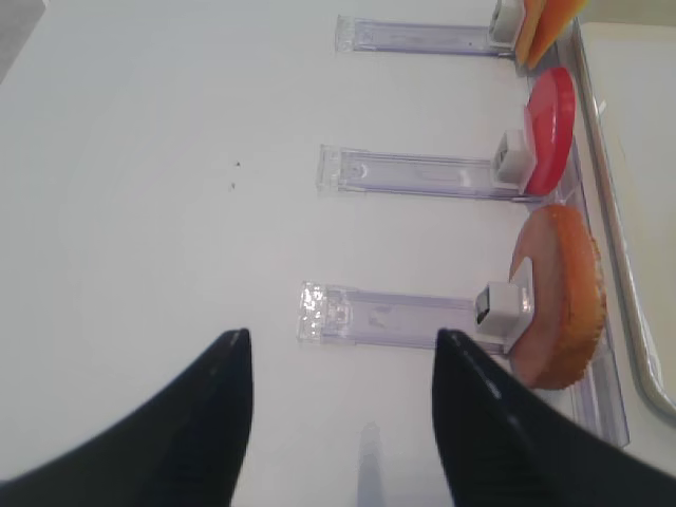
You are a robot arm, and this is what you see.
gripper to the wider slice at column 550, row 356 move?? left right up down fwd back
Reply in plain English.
9.8cm right, 7.3cm down and 10.0cm forward in the gripper frame.
